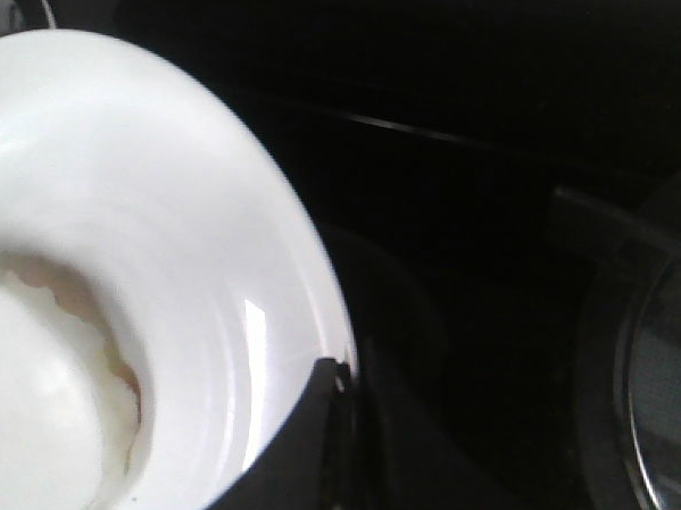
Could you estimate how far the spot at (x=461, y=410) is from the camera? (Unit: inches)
7.4 in.

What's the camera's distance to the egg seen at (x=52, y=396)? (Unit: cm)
14.3 cm.

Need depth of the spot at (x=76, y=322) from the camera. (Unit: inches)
5.8 in.

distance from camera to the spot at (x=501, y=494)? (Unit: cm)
6.8 cm.

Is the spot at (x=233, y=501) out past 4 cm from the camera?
Yes.

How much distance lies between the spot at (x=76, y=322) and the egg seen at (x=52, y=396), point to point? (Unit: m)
0.019 m.

